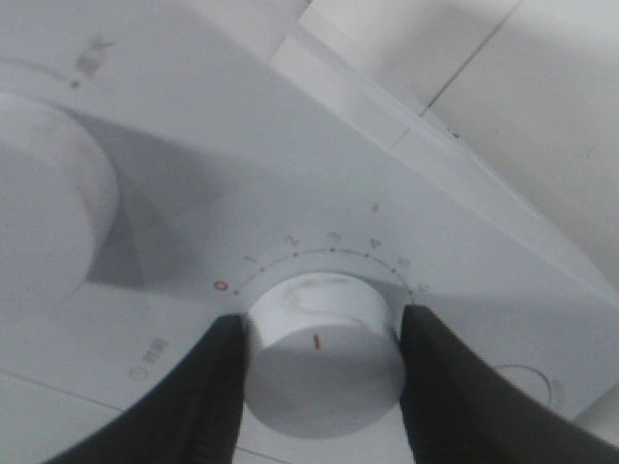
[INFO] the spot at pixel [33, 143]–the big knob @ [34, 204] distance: 0.01 m
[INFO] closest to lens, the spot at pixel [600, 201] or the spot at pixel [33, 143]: The spot at pixel [33, 143]
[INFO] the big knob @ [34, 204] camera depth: 0.09 m
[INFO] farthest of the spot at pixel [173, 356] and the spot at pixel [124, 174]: The spot at pixel [173, 356]
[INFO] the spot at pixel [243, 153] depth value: 0.10 m
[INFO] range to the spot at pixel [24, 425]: 0.13 m
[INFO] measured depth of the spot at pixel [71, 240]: 0.09 m
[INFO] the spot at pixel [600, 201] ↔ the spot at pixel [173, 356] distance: 0.18 m
